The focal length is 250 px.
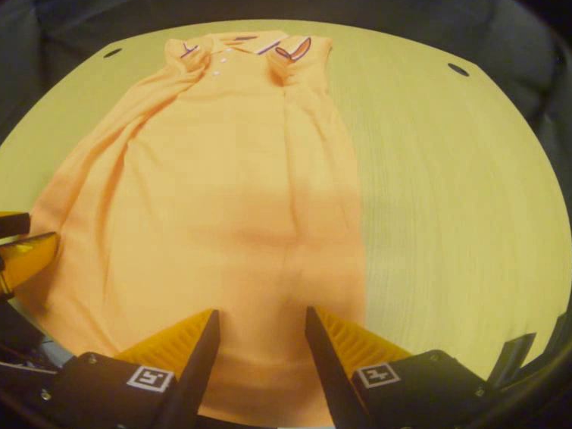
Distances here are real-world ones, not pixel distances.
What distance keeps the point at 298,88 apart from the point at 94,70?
506 millimetres

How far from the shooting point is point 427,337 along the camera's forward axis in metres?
0.136

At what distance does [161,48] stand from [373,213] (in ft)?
1.722

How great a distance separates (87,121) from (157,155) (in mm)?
182

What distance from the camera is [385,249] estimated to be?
0.548ft

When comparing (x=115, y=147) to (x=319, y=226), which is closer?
(x=319, y=226)

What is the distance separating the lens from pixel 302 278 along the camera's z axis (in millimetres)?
158

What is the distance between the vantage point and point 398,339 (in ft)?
0.451

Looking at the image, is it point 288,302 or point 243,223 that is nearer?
point 288,302

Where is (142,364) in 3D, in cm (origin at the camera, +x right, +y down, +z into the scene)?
(-5.7, 7.2, 6.9)

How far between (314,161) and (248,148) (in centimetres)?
5.9

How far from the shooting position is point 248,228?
0.172 m

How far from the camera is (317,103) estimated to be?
0.757ft

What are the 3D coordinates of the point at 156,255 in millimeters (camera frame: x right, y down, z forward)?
(-96, 36, 160)

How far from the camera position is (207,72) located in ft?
0.877

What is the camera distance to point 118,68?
0.311 metres

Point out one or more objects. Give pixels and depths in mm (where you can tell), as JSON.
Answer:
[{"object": "collar", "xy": [248, 45], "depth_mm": 310}, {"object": "counter", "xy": [457, 202], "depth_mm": 186}, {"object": "hem", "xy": [245, 399]}]
